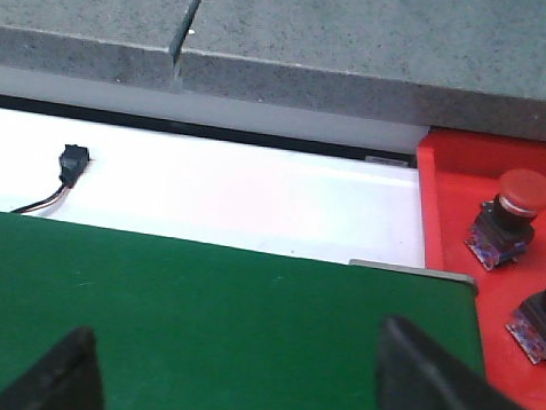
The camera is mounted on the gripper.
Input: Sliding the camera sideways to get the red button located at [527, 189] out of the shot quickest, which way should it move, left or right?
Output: left
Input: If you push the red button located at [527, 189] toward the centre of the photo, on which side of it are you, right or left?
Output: right
